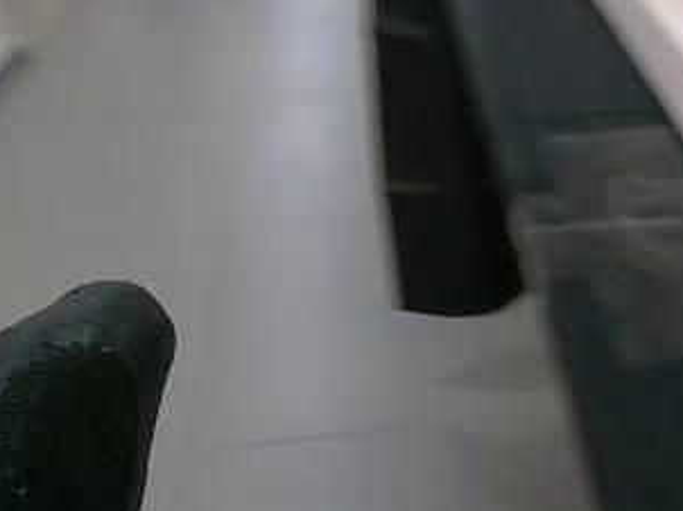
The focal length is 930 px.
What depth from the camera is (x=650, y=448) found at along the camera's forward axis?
248mm

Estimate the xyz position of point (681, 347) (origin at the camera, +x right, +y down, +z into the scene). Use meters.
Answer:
(0.103, 0.028, 0.277)

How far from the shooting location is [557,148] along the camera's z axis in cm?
38.2

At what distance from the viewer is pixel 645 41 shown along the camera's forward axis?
0.425 metres

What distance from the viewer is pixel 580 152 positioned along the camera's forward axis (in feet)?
1.226

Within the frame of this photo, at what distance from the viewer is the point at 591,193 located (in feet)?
1.147

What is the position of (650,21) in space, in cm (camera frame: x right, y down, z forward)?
(14.5, -10.9, 42.4)

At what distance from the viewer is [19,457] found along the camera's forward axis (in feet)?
0.237

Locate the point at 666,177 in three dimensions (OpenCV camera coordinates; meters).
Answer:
(0.124, -0.029, 0.347)

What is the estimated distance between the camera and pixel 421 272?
1.127 meters

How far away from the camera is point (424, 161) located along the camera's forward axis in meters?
0.965

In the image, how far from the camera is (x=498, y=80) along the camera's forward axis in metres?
0.448
